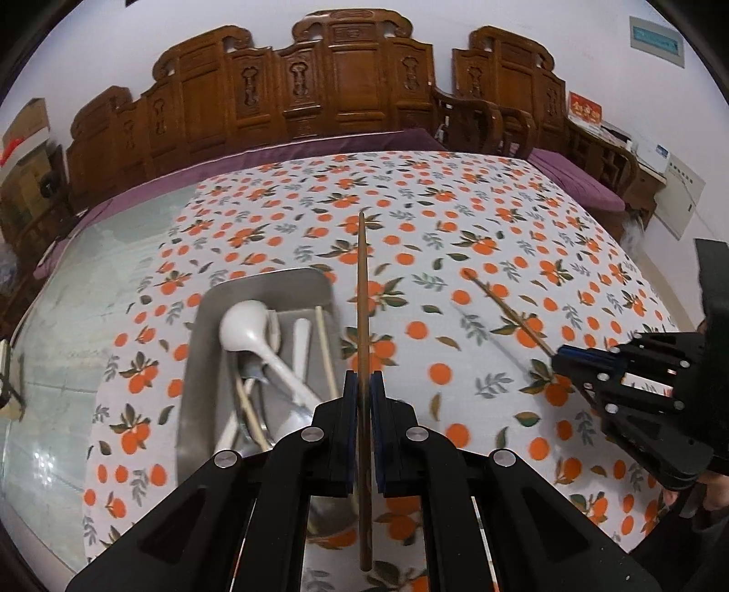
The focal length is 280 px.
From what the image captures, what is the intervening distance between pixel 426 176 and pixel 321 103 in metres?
0.842

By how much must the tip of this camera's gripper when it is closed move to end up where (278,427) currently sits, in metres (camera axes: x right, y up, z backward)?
(-0.068, -0.059, -0.072)

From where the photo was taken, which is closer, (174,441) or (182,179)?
(174,441)

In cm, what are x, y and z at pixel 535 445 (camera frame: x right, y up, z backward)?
(14.3, -11.3, -18.3)

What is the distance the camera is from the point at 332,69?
0.864 m

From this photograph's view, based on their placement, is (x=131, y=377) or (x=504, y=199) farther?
(x=504, y=199)

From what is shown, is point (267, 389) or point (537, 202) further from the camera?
point (537, 202)

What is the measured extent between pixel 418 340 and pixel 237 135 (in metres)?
1.244

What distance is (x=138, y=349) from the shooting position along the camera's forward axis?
25.0 cm

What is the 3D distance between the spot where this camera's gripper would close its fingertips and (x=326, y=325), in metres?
0.138

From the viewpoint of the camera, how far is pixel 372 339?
0.257 metres

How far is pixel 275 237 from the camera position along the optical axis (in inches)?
14.37

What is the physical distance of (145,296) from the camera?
0.989 feet

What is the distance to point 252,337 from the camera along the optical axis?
22.1cm

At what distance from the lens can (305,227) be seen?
0.375 meters

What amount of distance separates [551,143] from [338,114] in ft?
3.713

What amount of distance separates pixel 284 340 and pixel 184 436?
0.130 m

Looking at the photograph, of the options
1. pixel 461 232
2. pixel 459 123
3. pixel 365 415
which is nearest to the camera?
pixel 365 415

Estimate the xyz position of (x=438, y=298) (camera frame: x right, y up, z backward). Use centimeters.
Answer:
(7.8, 1.2, -28.7)

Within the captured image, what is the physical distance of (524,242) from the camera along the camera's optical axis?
0.353 m

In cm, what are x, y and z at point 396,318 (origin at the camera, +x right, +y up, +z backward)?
(3.2, -0.9, -27.2)

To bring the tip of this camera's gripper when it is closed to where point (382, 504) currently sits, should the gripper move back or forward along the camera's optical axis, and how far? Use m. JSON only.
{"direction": "forward", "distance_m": 0.034}

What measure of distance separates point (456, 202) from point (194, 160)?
123.1 centimetres

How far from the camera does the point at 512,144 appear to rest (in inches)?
29.56

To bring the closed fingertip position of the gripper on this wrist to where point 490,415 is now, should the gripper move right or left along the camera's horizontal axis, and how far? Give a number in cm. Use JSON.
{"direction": "right", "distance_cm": 10.5}

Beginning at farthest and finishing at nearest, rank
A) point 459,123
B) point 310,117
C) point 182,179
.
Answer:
point 310,117 → point 182,179 → point 459,123

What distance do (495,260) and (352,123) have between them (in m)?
1.040
